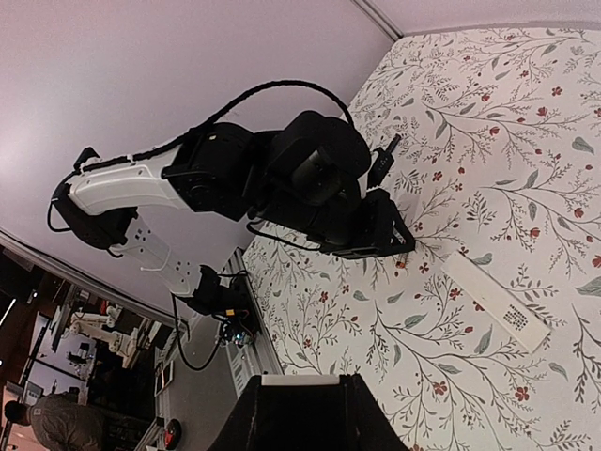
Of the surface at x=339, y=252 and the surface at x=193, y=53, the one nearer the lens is the surface at x=339, y=252.
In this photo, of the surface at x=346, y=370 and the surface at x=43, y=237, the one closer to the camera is the surface at x=346, y=370.
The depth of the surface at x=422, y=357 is 313 mm.
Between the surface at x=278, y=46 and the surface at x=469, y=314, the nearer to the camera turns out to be the surface at x=469, y=314.
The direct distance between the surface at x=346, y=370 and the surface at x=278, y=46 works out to 691 mm.
